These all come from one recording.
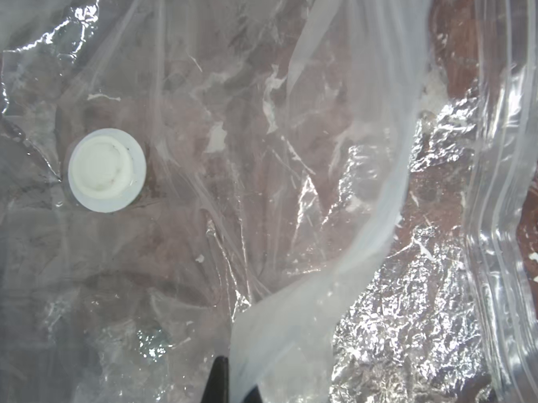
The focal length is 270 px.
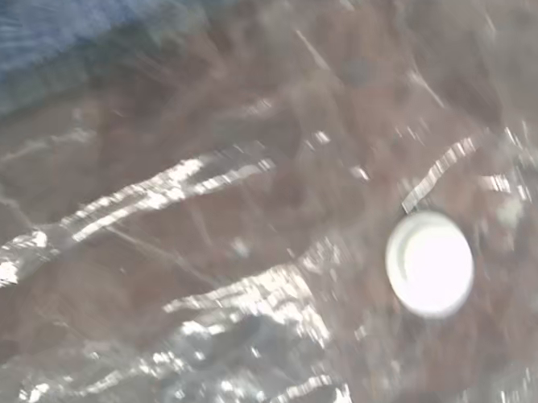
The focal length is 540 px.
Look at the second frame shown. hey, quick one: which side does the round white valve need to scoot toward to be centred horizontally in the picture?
Left.
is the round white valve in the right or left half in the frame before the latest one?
Left.
